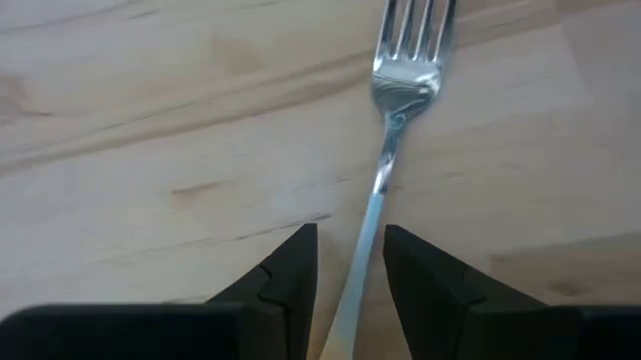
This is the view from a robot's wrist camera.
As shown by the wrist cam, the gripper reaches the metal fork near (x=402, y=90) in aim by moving up.
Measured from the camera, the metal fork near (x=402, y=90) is 5 inches away.
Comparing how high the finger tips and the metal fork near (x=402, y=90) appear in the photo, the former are lower.
